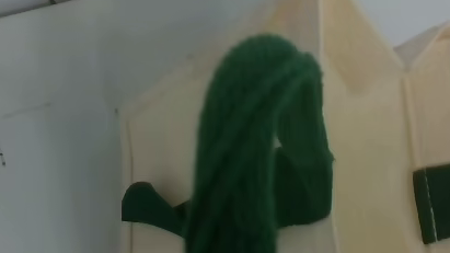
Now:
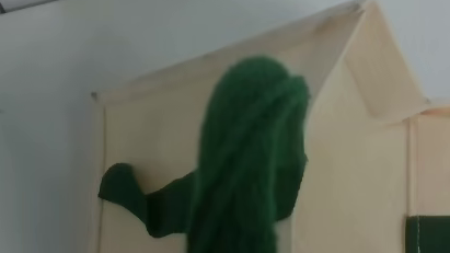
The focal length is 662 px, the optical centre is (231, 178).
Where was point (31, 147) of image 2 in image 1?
[79, 140]
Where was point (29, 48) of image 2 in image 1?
[78, 39]
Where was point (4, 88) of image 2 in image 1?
[54, 79]
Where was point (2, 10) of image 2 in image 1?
[52, 1]
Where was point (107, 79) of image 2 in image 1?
[156, 70]
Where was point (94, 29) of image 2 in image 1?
[144, 18]
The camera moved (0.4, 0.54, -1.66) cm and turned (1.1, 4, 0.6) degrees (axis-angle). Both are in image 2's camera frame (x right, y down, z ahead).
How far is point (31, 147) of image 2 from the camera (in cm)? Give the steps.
Match in image 1: (79, 140)
Lens distortion: small
With the camera's turn undone = (79, 140) rotated by (-1.1, -4, -0.6) degrees = (29, 154)
Parallax in y = 154 - 147 = 7 px, too small to triangulate
Estimated depth: about 49.1 cm
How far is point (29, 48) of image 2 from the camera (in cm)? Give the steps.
Match in image 1: (78, 39)
Lens distortion: small
With the camera's turn undone = (78, 39) rotated by (-1.1, -4, -0.6) degrees = (28, 52)
Parallax in y = 52 - 48 = 4 px, too small to triangulate
Estimated depth: about 50.7 cm
